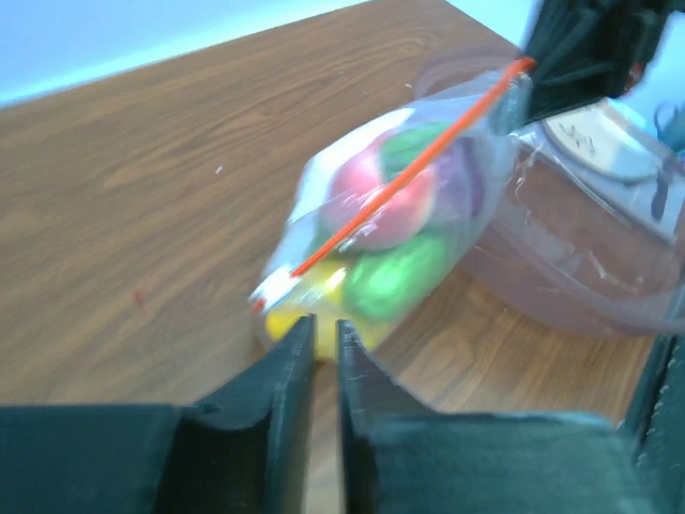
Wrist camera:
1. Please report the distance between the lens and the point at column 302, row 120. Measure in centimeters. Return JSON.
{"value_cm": 55.8}
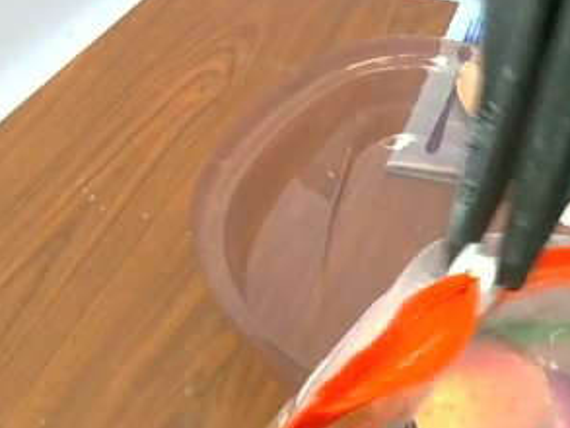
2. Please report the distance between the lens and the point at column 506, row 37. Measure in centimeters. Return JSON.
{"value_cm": 16.1}
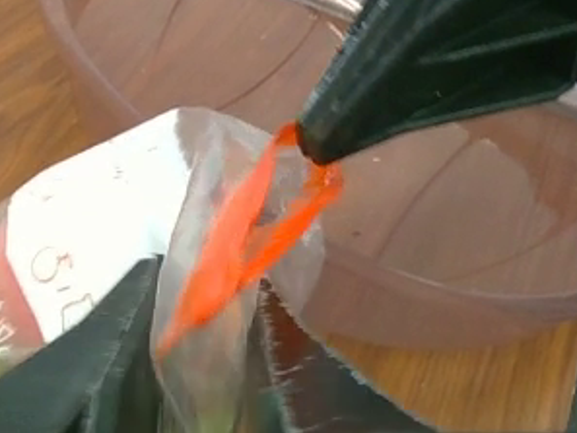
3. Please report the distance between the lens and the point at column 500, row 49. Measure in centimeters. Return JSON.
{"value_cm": 20.9}
